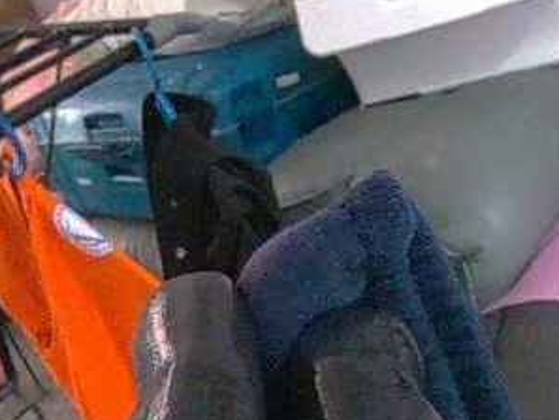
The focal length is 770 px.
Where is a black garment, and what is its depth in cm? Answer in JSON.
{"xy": [213, 196], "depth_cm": 80.4}
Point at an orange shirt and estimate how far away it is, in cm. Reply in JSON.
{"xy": [76, 294], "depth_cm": 74.4}
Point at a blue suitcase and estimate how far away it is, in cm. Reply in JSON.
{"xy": [271, 93], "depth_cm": 117.6}
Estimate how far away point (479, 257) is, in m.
0.848
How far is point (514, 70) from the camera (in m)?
1.050
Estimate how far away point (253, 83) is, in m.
1.159
